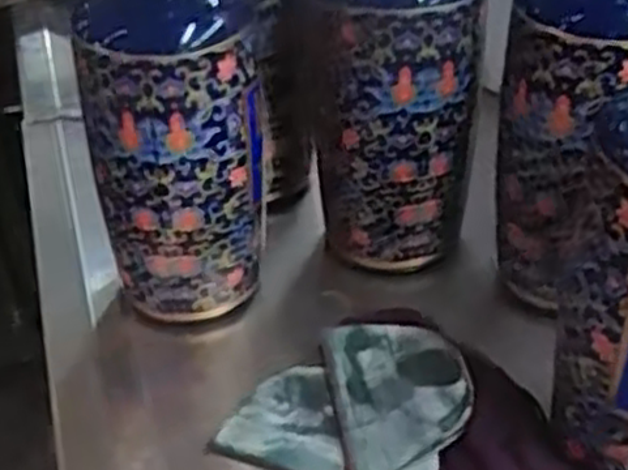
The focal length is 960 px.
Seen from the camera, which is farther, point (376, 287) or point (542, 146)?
point (376, 287)

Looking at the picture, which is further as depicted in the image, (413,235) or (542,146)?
(413,235)

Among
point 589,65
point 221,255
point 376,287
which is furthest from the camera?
point 376,287

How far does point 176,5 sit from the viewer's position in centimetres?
40.7

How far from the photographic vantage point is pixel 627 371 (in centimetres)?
34.4

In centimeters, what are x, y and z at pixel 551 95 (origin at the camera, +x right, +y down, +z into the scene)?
(10.3, -6.0, 41.8)

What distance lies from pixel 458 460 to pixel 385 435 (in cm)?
3.1

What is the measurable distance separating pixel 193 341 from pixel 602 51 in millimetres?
240

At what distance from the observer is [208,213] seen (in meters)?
0.442

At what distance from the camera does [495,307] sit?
1.719 feet

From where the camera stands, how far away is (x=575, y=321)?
367mm

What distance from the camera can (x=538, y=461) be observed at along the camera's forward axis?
392 millimetres

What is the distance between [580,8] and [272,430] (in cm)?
22.6

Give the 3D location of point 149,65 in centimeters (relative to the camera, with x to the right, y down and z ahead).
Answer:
(-6.9, -7.0, 39.5)

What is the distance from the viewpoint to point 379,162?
470mm

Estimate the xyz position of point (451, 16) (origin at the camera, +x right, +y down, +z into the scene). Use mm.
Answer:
(62, -99, 436)

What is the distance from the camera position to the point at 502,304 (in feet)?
1.718

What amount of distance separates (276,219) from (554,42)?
219 millimetres

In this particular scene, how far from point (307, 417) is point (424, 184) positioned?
132mm

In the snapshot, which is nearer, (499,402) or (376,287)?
(499,402)

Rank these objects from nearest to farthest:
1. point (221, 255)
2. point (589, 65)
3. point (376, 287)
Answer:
point (589, 65), point (221, 255), point (376, 287)

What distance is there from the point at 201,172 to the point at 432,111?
0.115 meters

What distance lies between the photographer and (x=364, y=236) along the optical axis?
0.493 meters
